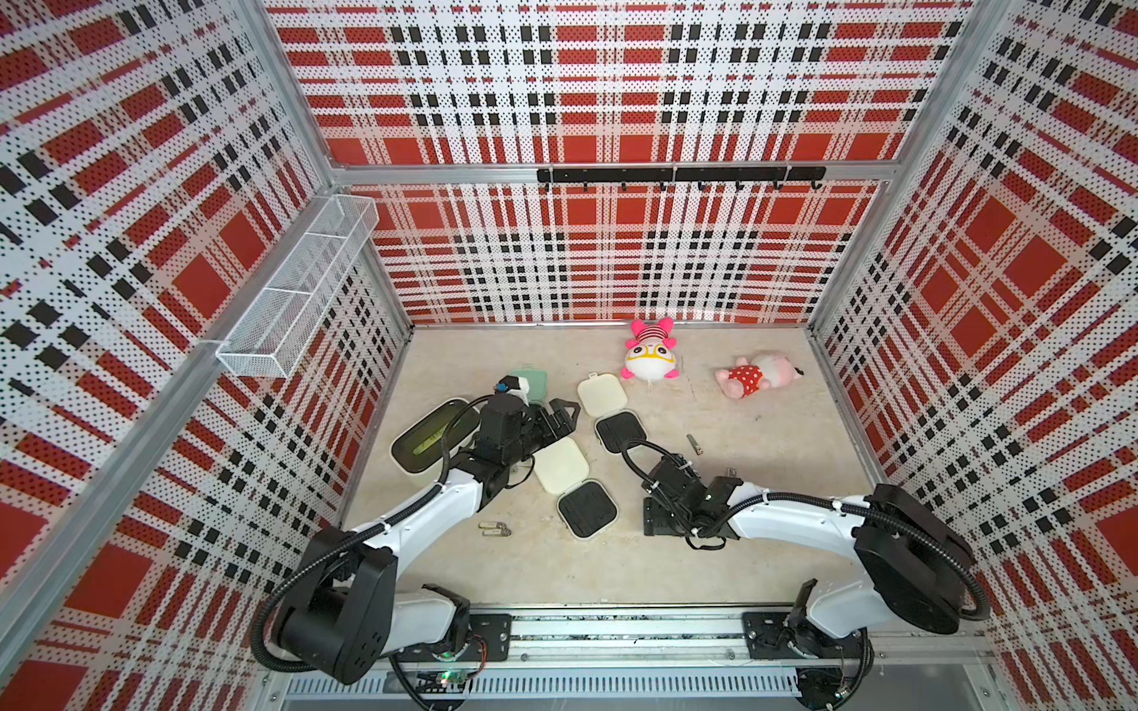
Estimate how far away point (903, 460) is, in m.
0.940
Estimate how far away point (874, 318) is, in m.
1.027
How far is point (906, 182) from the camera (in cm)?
91.2
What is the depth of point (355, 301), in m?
1.038
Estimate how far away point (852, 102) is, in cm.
82.9
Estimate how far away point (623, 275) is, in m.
1.164
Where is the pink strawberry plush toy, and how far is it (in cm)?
(744, 380), 103.1 cm
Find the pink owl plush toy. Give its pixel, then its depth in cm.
(650, 355), 106.8 cm
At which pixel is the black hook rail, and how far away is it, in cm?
(585, 176), 89.3 cm
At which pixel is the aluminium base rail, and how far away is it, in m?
(521, 659), 0.732 m
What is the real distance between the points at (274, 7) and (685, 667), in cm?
128.4
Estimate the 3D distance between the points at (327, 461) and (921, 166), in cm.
137.4
